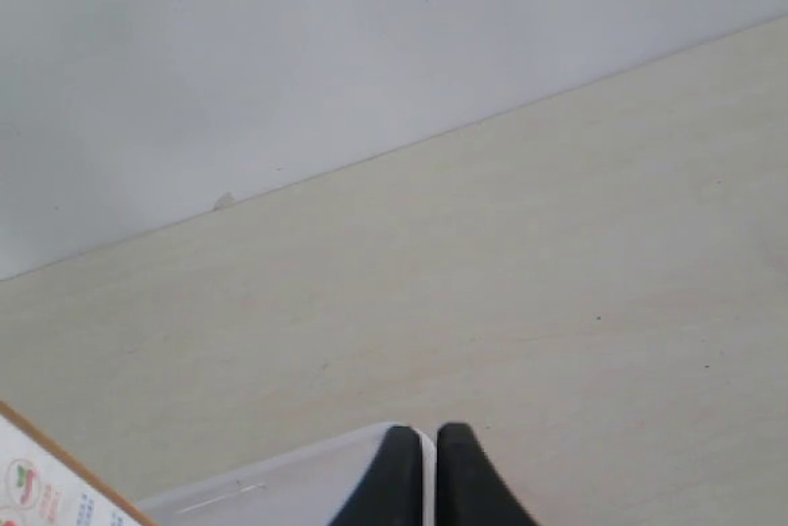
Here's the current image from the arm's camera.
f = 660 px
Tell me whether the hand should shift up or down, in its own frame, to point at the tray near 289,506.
Move the gripper down.

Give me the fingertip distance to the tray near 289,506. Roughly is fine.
Around 22 centimetres, I'd say.

